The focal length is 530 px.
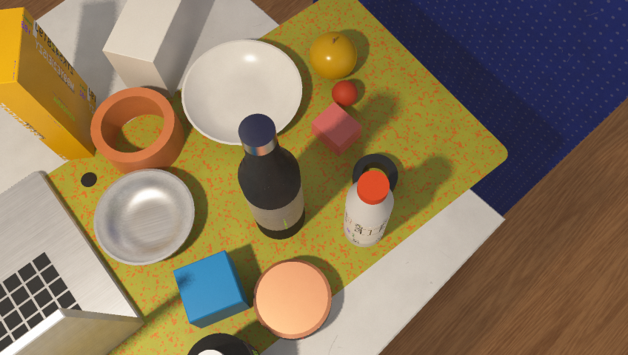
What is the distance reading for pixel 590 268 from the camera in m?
1.505

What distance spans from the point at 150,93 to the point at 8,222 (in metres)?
0.227

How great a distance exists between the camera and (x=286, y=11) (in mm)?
1849

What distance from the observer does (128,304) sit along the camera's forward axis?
1.951ft

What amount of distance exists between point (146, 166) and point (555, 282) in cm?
126.4

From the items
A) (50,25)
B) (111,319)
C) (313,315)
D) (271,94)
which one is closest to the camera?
(111,319)

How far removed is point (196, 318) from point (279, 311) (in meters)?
0.086

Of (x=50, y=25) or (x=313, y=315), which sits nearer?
(x=313, y=315)

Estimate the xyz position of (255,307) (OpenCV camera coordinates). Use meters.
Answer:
(-0.062, 0.139, 0.569)

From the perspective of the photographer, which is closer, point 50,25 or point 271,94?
point 271,94

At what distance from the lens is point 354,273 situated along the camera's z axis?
0.614m

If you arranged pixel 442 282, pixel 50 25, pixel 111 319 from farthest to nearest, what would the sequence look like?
pixel 50 25 > pixel 442 282 > pixel 111 319

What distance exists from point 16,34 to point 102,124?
145 millimetres

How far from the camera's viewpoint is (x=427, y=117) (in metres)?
0.684

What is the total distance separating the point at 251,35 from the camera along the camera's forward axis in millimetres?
736

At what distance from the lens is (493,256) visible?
1.523 meters

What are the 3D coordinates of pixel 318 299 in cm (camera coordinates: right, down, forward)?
(0.5, 13.0, 56.9)

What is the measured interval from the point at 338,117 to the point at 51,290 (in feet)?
1.267

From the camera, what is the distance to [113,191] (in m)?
0.630

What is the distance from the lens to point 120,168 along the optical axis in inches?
25.34

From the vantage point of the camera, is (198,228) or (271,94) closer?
(198,228)

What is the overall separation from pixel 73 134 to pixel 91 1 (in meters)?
0.252

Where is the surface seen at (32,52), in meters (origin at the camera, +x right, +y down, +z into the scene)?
(-0.287, -0.127, 0.543)
